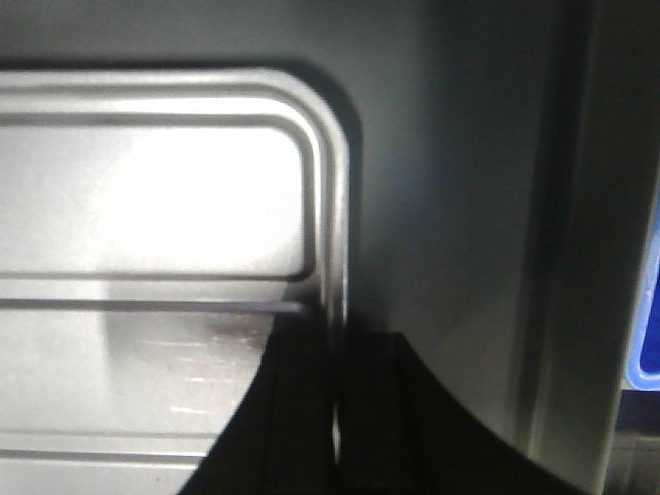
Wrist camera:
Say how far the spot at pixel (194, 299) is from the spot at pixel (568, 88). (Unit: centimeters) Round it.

10 cm.

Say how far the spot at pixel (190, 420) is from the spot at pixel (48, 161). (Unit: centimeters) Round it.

7 cm.

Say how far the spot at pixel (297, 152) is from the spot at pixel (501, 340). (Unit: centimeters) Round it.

7 cm.

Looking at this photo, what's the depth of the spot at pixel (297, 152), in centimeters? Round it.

11 cm.

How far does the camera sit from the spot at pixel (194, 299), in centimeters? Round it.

12 cm.

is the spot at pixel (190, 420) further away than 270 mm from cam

No.

